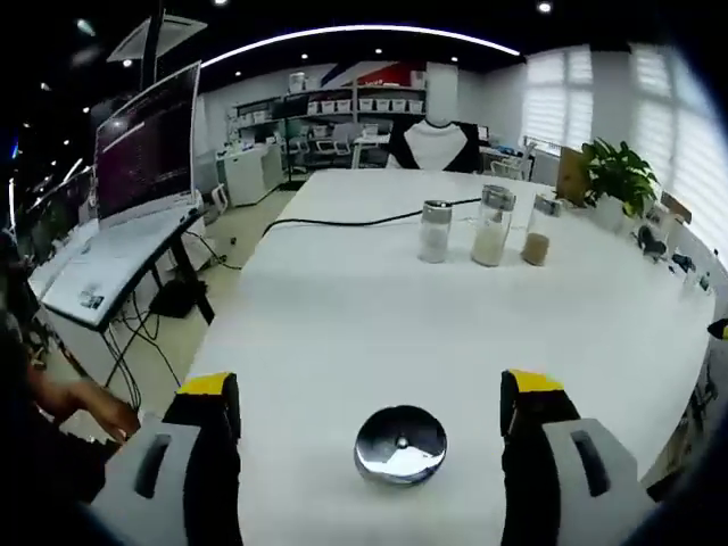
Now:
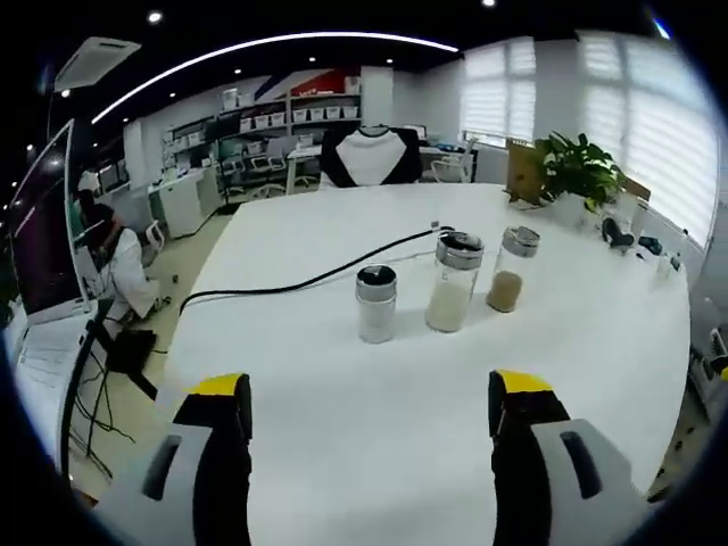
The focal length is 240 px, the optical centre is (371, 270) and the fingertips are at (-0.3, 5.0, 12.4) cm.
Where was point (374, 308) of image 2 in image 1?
[433, 232]
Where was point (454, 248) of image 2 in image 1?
[494, 191]
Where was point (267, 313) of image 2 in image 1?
[343, 237]
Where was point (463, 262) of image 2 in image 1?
[500, 202]
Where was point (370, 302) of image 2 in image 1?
[430, 224]
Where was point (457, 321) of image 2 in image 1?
[496, 258]
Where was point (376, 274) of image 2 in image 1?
[437, 203]
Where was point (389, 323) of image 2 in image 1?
[443, 247]
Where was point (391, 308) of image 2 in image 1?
[446, 238]
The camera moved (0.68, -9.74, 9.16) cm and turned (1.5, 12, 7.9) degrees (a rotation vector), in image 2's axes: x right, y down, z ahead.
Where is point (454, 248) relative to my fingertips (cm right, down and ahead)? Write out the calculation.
In image 1: (494, 191)
Lens distortion: too large to triangulate
Depth ≈ 23.8 cm
Right of the camera ≈ 8.6 cm
Down from the camera ≈ -2.3 cm
Offset = (right, down, depth) - fingertips = (8.6, -2.3, 23.8) - (-0.3, 5.0, 12.4) = (8.9, -7.3, 11.4) cm
Between the fingers? no
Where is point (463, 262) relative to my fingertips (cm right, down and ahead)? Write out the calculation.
In image 1: (500, 202)
Lens distortion: too large to triangulate
Depth ≈ 24.1 cm
Right of the camera ≈ 9.7 cm
Down from the camera ≈ -0.9 cm
Offset = (right, down, depth) - fingertips = (9.7, -0.9, 24.1) - (-0.3, 5.0, 12.4) = (10.0, -5.9, 11.7) cm
Between the fingers? no
